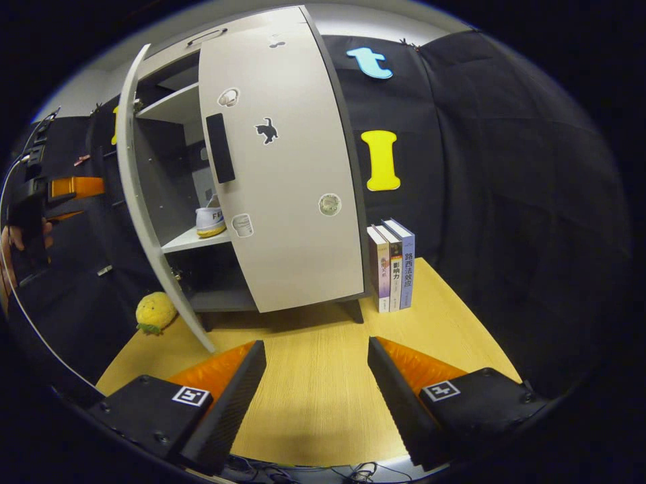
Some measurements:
The white shoe near (x=210, y=220) lies at roughly 17.6 inches from the camera.
The yellow plush toy near (x=155, y=313) lies at roughly 21.3 inches from the camera.
The shoe cabinet near (x=196, y=269) lies at roughly 23.9 inches from the camera.
Pixel (x=163, y=183) lies at roughly 19.1 inches from the camera.
